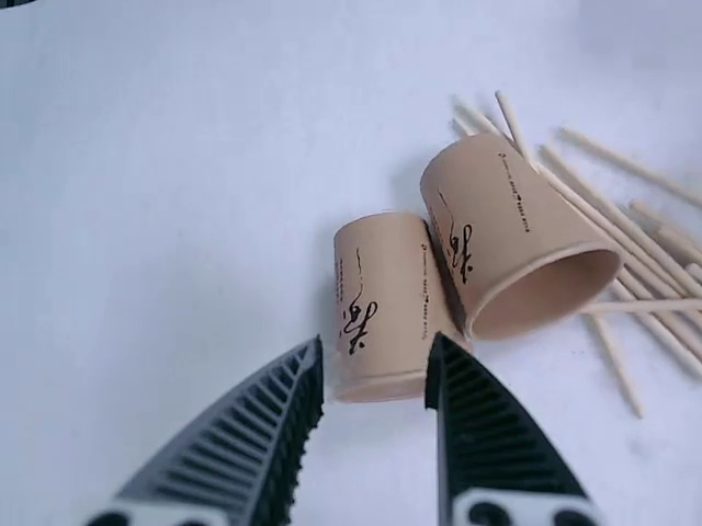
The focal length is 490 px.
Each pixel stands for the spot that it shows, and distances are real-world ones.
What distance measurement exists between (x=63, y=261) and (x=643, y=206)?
1.267 ft

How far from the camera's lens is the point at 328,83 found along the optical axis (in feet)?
1.076

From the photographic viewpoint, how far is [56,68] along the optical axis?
0.415 meters

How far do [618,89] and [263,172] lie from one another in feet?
0.706

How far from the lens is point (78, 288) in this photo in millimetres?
366

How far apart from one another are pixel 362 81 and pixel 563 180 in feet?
0.456

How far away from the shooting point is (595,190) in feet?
0.861

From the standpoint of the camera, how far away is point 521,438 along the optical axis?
0.093 metres

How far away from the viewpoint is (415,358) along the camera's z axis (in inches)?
7.90

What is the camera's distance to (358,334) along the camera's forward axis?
214 mm

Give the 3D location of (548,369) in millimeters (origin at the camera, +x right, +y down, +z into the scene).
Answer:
(101, 55, 254)

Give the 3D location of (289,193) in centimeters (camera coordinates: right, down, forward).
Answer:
(-4.1, -4.5, 32.3)

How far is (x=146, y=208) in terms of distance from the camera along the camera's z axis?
1.176 ft

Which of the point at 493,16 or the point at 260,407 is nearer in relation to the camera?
the point at 260,407

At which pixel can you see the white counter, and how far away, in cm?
[165,164], 36.1 cm

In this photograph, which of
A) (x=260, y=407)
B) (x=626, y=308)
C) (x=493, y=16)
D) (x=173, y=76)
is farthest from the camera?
(x=173, y=76)

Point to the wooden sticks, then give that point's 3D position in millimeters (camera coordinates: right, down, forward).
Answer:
(602, 213), at (131, -26, 260)

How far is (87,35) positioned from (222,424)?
42.9 centimetres

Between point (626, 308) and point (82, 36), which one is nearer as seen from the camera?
point (626, 308)
